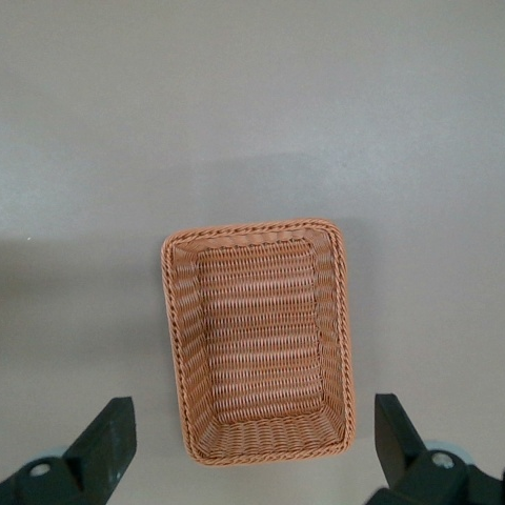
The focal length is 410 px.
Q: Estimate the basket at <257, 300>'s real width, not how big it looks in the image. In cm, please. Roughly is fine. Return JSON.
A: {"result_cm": 24}
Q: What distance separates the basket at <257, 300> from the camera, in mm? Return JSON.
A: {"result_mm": 608}
